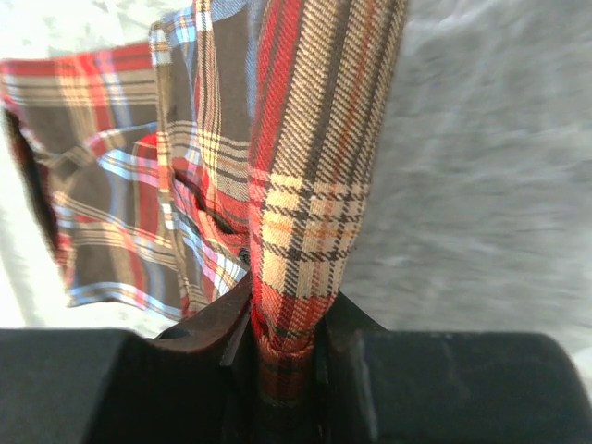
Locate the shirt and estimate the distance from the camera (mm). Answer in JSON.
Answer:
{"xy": [305, 185], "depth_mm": 71}

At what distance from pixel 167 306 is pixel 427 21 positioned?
11.22 inches

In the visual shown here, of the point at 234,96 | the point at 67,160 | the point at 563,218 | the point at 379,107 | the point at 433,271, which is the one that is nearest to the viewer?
the point at 379,107

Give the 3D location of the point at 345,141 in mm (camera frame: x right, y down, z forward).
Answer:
(8, -15, 69)

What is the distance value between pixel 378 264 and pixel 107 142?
0.233 m

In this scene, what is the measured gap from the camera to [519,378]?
3.0cm

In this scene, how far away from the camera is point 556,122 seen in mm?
159

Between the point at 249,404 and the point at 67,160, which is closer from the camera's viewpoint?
the point at 249,404

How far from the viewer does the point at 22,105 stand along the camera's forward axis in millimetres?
314

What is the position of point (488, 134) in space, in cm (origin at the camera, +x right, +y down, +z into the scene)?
(8.9, -4.1, 17.4)

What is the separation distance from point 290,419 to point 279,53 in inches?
3.27

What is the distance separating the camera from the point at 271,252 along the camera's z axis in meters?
0.077

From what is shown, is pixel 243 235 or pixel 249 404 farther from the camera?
pixel 243 235

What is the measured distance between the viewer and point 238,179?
0.157 m

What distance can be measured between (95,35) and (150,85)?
9.1 centimetres

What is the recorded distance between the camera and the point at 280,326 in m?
0.081

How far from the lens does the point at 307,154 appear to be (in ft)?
0.228

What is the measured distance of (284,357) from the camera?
0.083 metres
